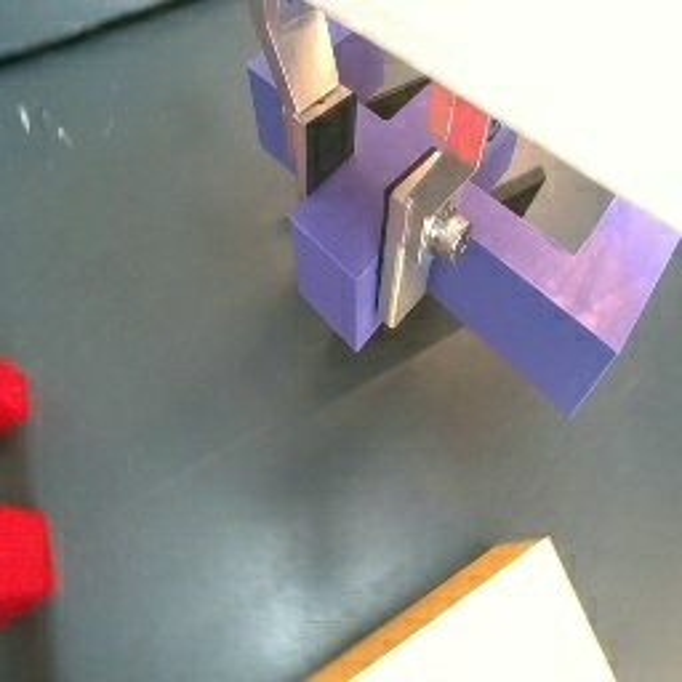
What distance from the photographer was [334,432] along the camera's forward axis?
9.17 inches

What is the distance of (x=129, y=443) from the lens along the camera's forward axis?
8.89 inches

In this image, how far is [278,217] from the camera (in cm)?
27.1

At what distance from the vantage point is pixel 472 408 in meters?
0.241

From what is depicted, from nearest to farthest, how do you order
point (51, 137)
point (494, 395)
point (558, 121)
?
point (558, 121), point (494, 395), point (51, 137)

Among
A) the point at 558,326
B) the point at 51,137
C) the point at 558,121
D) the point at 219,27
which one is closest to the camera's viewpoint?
the point at 558,121

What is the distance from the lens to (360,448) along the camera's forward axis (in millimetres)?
231

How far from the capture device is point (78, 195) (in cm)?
26.9

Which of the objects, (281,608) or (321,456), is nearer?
(281,608)

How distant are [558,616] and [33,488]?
0.828 feet

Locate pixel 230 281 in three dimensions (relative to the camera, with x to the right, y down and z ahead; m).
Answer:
(-0.063, -0.029, 0.257)

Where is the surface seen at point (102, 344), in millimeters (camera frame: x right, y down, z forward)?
(-134, 0, 241)

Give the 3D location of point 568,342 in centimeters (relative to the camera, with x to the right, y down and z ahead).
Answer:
(7.4, 0.0, 12.9)

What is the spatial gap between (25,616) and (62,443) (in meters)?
0.063

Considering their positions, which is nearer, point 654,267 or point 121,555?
point 654,267

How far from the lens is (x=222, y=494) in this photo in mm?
221

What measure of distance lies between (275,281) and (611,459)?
21.1 cm

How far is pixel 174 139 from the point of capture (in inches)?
11.23

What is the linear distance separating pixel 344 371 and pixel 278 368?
3.9cm

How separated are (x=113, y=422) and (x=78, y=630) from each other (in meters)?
0.077

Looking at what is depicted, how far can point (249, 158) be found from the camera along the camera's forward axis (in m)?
0.284

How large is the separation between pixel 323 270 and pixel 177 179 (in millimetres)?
175

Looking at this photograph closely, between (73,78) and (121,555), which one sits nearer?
(121,555)
